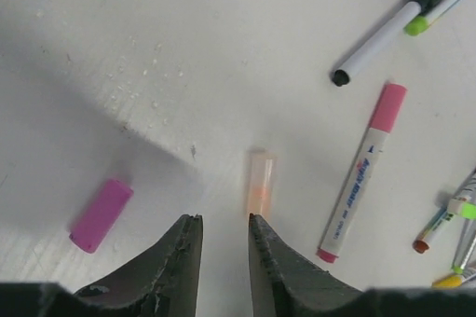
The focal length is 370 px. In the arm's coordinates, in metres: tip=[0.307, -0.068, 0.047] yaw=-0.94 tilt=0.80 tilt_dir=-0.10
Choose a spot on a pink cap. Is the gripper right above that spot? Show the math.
Pink cap: at (394, 92)
Where the gripper would land: (186, 198)
Gap right in the picture ~ 0.142 m
Gap up in the picture ~ 0.044 m
Picture right, in the arm's axes = (cos(yaw), sin(yaw)) = (cos(-0.94), sin(-0.94)) = (0.590, -0.808)
Picture up, in the arm's axes = (-sin(yaw), cos(yaw)) = (0.808, 0.590)
Move = gap right * picture right + gap up * picture up = 0.142 * (0.590, -0.808) + 0.044 * (0.808, 0.590) = (0.119, -0.089) m
New position = tip + move = (0.307, -0.068) + (0.119, -0.089) = (0.426, -0.157) m
Distance to move = sqrt(0.119**2 + (-0.089)**2) = 0.149 m
Lined up (within 0.02 m)? 0.149 >= 0.02, so no
